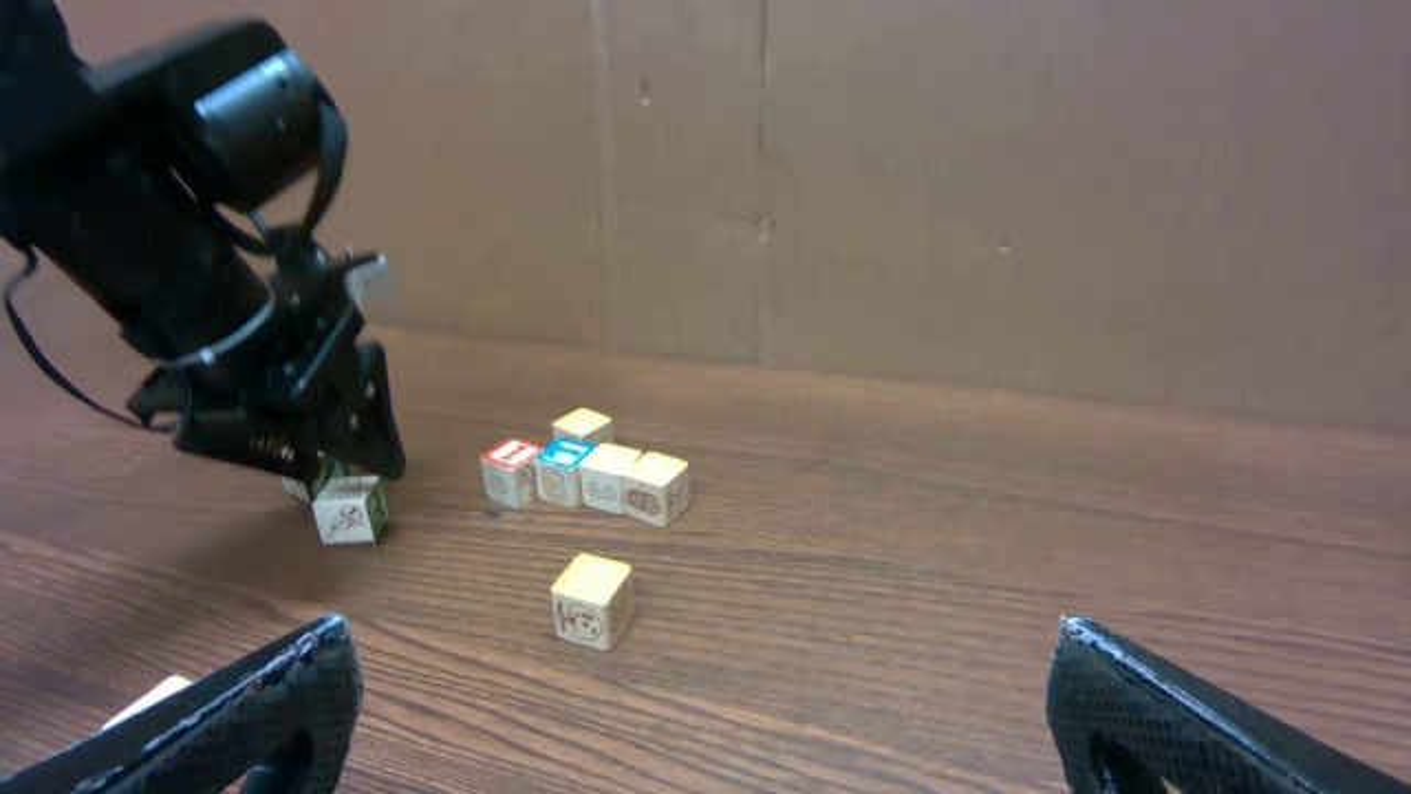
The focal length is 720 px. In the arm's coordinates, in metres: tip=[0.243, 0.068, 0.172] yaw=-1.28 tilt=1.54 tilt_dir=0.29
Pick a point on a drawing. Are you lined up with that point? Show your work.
Drawing: at (644, 503)
Where the gripper would land if it went straight down: below the picture
Offset right in the picture ~ -0.038 m
Offset up in the picture ~ 0.289 m
Picture right, in the arm's axes = (cos(yaw), sin(yaw)) = (cos(-1.28), sin(-1.28)) = (0.287, -0.958)
Picture up, in the arm's axes = (-sin(yaw), cos(yaw)) = (0.958, 0.287)
Move = offset right * picture right + offset up * picture up = -0.038 * (0.287, -0.958) + 0.289 * (0.958, 0.287) = (0.266, 0.119) m
Goal = tip + move = (0.243, 0.068) + (0.266, 0.119) = (0.509, 0.187) m
Distance to move = sqrt(0.266**2 + 0.119**2) = 0.291 m
Lined up (within 0.02 m)? 0.291 >= 0.02, so no
